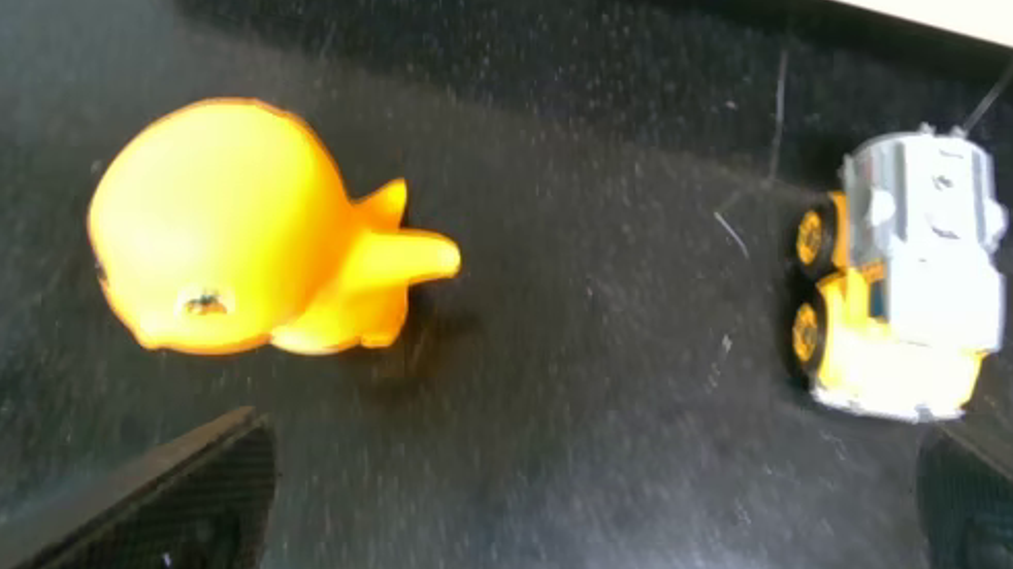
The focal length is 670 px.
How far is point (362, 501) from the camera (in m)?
0.27
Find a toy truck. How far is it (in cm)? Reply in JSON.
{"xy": [896, 324], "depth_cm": 22.9}
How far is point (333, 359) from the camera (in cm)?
28.7
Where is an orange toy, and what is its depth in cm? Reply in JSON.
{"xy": [246, 260], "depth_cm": 17.1}
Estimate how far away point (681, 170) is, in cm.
32.0
